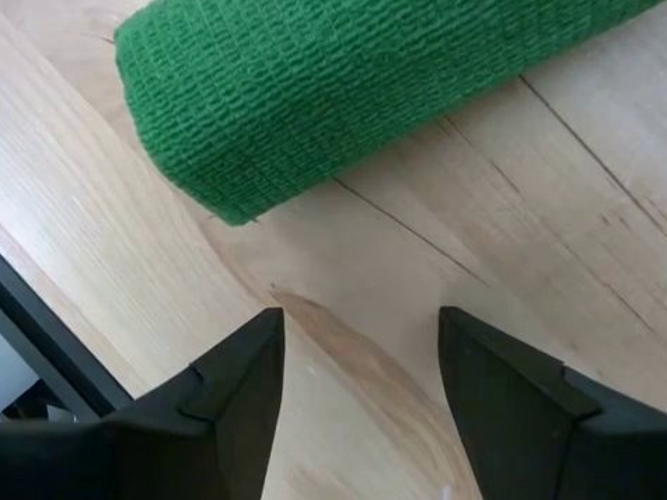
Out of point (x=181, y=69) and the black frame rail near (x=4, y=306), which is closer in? point (x=181, y=69)
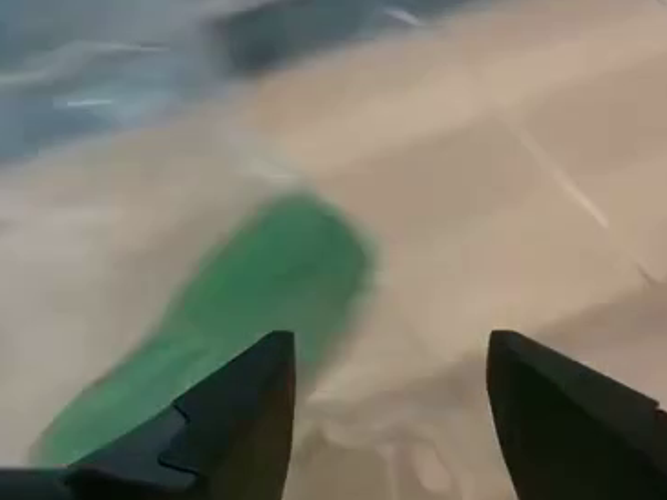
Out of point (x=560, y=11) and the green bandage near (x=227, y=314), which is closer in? green bandage near (x=227, y=314)
